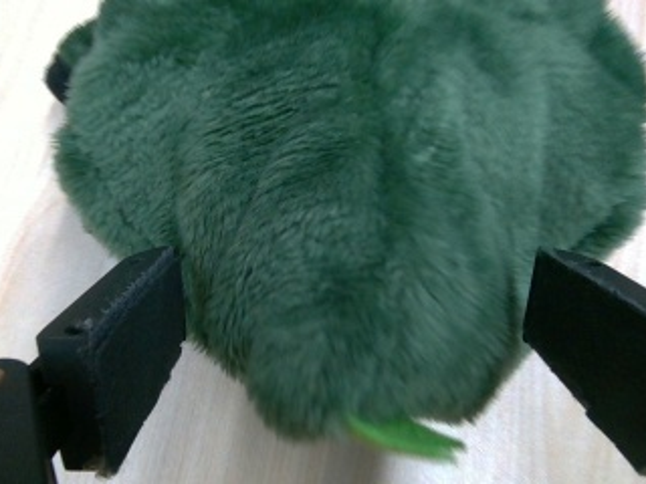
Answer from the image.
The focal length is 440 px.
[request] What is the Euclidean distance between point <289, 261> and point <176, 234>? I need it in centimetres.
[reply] They're about 2.9 cm apart.
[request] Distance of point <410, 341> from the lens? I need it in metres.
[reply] It's 0.088 m away.
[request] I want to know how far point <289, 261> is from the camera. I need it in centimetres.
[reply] Maybe 8.8 cm.
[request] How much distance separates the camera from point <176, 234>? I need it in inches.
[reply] Somewhere near 3.9 in.
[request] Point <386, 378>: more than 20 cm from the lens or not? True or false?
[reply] false
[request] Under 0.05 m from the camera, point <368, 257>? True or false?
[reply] false
